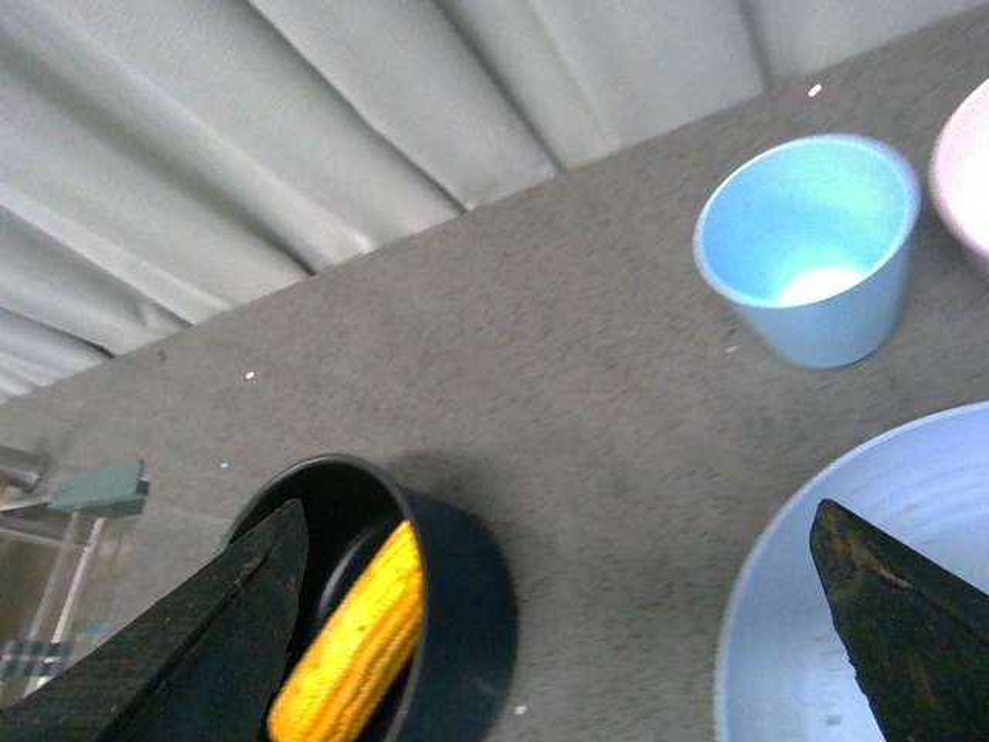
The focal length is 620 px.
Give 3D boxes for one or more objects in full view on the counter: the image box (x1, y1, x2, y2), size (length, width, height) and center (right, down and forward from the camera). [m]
- blue plastic cup: [694, 134, 919, 368], [0.074, 0.074, 0.085], [0.139, -0.042, 0.264] m

